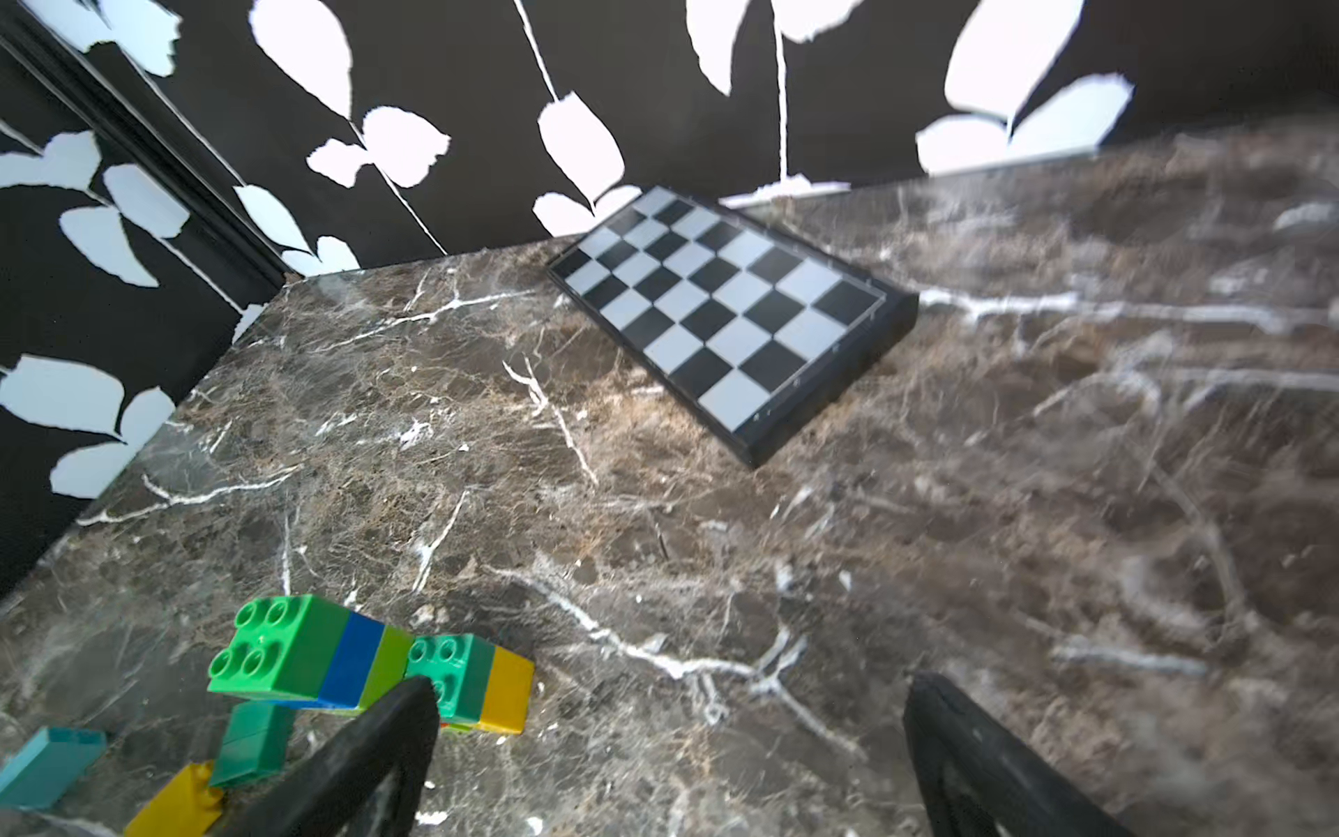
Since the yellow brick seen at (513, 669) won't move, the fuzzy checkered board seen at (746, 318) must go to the left in the image to meet it.
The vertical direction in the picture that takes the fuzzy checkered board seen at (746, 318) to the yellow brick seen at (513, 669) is down.
